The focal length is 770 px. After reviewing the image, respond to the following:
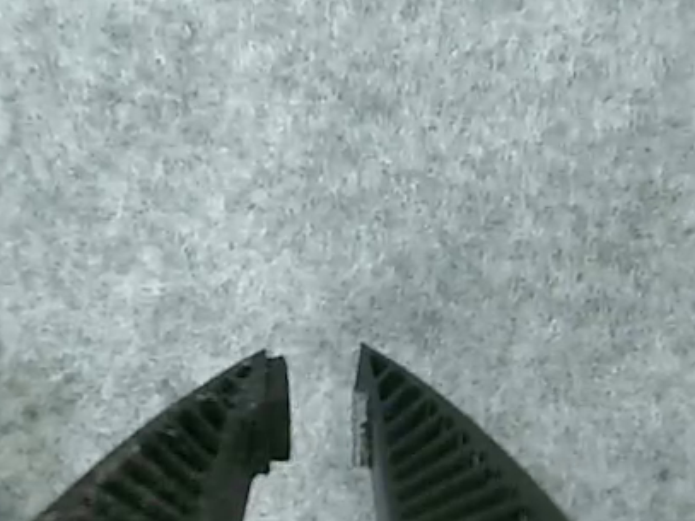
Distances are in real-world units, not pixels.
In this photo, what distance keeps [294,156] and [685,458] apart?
0.343 ft

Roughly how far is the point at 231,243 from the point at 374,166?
3.3 cm

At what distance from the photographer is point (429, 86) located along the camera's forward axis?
161 millimetres

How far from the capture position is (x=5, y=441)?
150 mm

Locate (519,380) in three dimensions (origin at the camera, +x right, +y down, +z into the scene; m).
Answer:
(0.036, 0.025, 0.164)

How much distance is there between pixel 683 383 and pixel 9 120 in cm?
14.8

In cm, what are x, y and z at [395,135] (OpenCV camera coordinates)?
(1.0, -2.5, 16.0)

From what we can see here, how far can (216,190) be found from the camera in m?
0.155

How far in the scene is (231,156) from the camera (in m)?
0.155

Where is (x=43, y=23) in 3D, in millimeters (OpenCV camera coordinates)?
(-59, -46, 150)

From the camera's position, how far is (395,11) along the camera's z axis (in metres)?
0.159

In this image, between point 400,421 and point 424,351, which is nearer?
point 400,421

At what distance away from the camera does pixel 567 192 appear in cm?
16.5

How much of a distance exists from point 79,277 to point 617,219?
0.366ft

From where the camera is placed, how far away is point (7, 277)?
150 millimetres

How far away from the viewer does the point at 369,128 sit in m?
0.159

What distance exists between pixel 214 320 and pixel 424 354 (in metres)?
0.044

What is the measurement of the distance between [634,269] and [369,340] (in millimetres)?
58

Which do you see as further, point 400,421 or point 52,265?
point 52,265

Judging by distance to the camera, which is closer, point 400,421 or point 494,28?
point 400,421

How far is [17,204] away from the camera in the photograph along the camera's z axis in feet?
0.491
